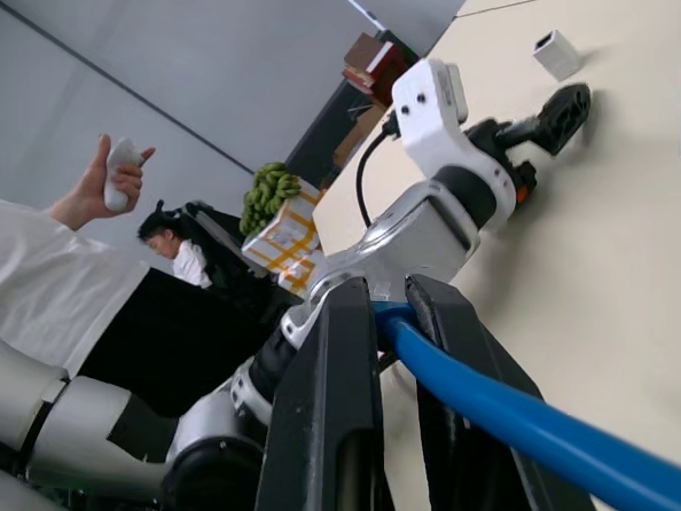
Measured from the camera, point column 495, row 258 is 31.2 cm away.
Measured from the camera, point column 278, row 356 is 29.4 cm away.
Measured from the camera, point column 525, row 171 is 30.4 cm away.
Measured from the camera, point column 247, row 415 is 30.3 cm away.
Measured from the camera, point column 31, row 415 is 29.4 cm away.
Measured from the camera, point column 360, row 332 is 7.1 cm away.
